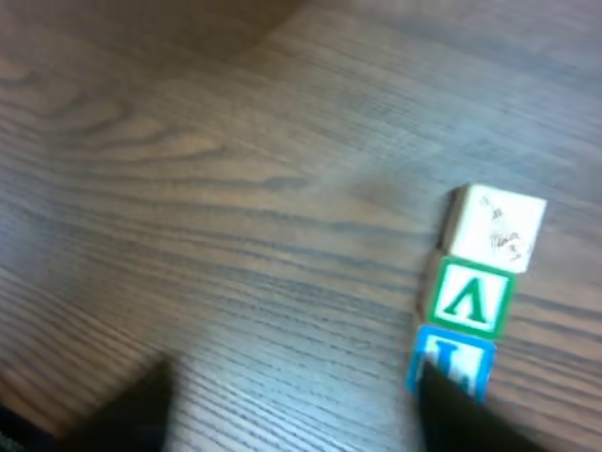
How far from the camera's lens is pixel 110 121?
230mm

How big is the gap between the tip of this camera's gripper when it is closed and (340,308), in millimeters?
117

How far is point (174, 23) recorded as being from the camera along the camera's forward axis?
8.65 inches

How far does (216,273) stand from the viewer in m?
0.22

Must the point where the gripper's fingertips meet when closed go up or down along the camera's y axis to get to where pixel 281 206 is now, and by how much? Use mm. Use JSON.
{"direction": "up", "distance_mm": 45}

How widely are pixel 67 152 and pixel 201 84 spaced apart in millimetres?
93

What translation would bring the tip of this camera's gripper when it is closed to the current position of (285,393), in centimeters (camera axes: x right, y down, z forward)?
(-0.6, 5.5, 12.2)

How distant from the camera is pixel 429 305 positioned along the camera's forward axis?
171 mm

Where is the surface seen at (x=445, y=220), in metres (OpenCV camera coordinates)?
(0.070, -0.003, 0.197)

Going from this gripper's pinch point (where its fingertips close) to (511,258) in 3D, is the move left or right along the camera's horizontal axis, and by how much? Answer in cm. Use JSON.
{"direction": "right", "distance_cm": 8.6}

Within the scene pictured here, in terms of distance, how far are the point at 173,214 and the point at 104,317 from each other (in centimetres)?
7.6

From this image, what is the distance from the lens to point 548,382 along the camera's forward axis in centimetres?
19.2

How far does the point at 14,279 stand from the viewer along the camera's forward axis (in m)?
0.25

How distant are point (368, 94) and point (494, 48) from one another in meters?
0.06

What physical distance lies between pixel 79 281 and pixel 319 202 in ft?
0.50

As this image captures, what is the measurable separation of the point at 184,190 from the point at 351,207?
0.301 feet

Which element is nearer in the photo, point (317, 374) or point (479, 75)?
point (479, 75)

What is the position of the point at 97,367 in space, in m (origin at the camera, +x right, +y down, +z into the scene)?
(-0.122, 0.084, 0.239)

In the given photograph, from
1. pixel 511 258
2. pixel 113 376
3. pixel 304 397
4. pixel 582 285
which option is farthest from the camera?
pixel 113 376

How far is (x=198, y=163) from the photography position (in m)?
0.22

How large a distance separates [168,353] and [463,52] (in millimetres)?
220

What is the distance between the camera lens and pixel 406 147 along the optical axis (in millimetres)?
199

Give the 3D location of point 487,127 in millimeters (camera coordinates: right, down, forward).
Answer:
(87, -46, 192)

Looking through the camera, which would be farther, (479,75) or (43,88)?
(43,88)

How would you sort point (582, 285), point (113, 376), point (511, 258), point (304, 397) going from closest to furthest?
1. point (511, 258)
2. point (582, 285)
3. point (304, 397)
4. point (113, 376)

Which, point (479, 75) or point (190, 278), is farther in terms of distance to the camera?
point (190, 278)

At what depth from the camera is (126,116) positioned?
228mm
